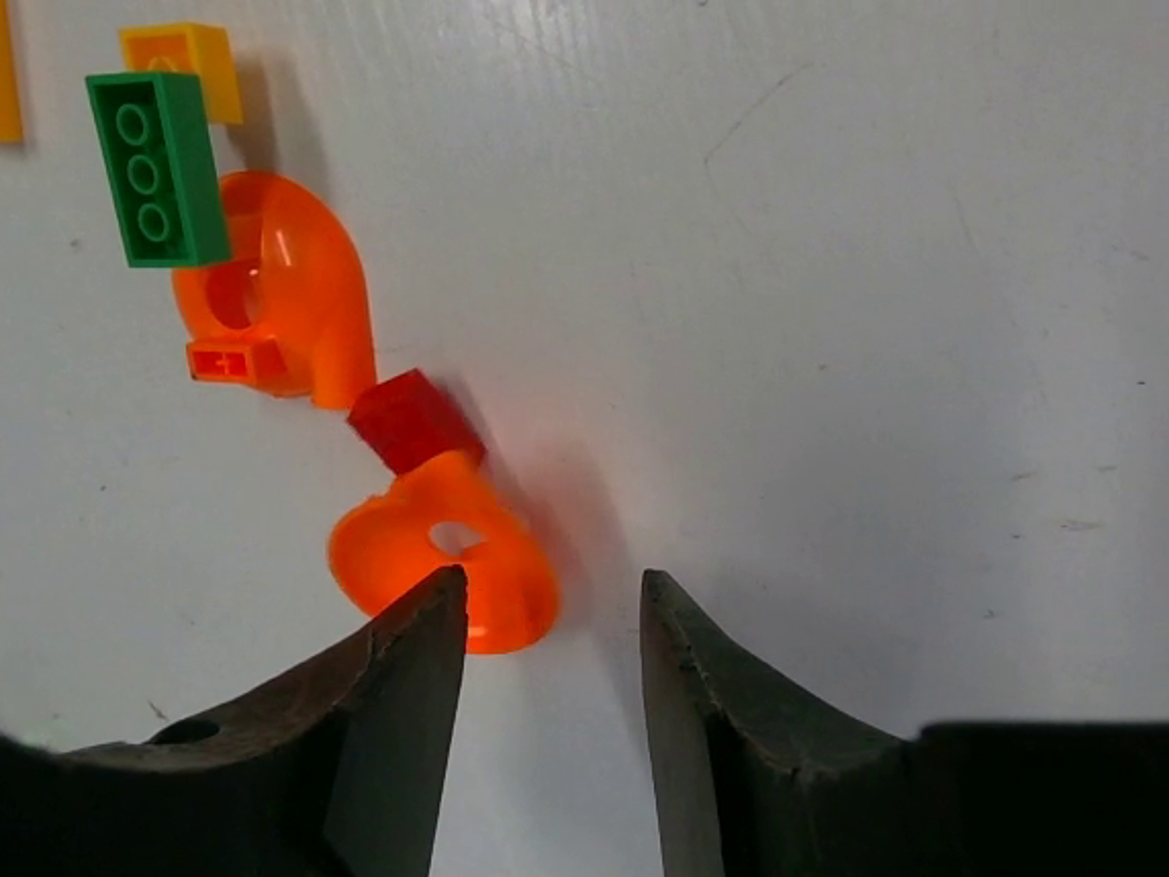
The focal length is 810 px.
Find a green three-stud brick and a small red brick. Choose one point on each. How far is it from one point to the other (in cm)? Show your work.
Green three-stud brick: pixel (156, 168), depth ≈ 13.7 cm
Small red brick: pixel (409, 420), depth ≈ 15.7 cm
Offset in the image plane ≈ 5.8 cm
Depth offset = 15.7 - 13.7 = 2.0 cm
Straight-line distance = √(offset in the image plane² + depth offset²) = √(5.8² + 2.0²) = 6.1 cm
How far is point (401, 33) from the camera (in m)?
0.143
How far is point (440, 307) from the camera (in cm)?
16.2
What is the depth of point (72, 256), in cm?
18.5
